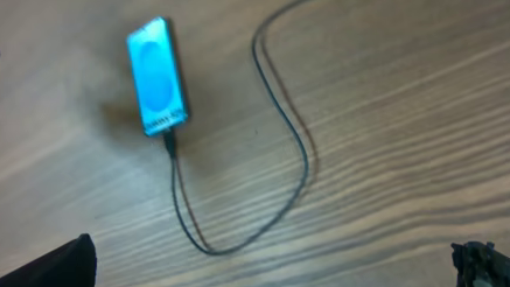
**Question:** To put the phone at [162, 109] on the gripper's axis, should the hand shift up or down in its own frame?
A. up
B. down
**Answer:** B. down

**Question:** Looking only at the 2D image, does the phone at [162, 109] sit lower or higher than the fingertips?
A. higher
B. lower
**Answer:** A. higher

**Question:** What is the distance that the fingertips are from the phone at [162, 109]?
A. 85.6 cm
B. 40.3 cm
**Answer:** B. 40.3 cm

